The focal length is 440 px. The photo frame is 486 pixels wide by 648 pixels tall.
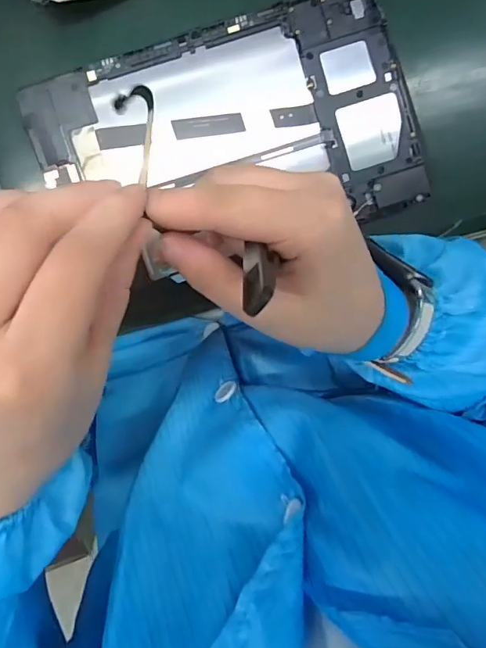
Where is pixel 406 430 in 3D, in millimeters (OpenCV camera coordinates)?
(94, 58, 296)

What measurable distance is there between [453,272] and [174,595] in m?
0.22

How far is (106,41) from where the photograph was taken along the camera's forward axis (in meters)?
0.27

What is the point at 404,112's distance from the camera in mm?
289

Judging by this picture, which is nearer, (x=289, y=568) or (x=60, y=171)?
(x=289, y=568)

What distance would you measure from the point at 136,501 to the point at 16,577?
96 millimetres

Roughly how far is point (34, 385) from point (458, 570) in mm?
187

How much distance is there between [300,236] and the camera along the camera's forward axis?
0.521ft

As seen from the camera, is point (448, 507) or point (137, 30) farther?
point (137, 30)

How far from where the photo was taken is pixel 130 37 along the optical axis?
0.27 meters

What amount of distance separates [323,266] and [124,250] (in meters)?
0.07

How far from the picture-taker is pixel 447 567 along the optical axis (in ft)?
0.69

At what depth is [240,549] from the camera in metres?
0.27

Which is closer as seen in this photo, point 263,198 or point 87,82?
point 263,198

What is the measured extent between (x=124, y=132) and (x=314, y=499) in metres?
0.24

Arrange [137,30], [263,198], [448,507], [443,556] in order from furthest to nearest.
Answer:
[137,30], [448,507], [443,556], [263,198]

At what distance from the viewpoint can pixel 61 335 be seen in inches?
4.67

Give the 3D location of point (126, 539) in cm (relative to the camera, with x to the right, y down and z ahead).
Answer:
(-6.9, 11.7, 26.6)

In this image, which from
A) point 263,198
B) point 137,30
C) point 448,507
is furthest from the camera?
point 137,30

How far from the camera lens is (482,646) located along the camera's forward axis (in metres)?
0.19

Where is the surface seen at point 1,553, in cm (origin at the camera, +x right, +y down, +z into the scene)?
(-9.8, 8.9, 18.2)

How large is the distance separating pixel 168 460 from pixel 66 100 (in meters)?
0.24

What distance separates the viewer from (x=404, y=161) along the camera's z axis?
0.967ft
